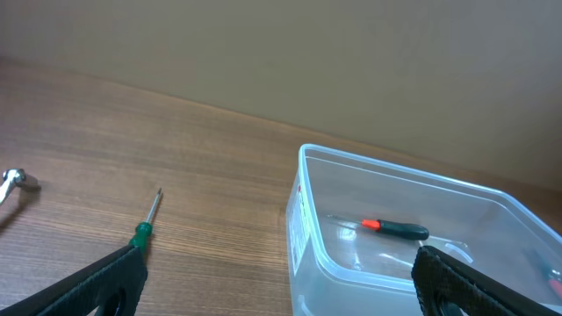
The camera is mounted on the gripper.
Operator: Without touching the camera, which way should the container at (400, 190) be moved sideways so that it's centred horizontally in the frame?
A. left B. right
Robot: A
Operator: To get the screwdriver at (143, 231) over to the container at (400, 190), would it have to go right or left in the image?
A. left B. right
Robot: B
Operator: Does a forward move of 20 cm leave the gripper's fingertips short of the screwdriver at (143, 231)?
A. No B. Yes
Robot: A
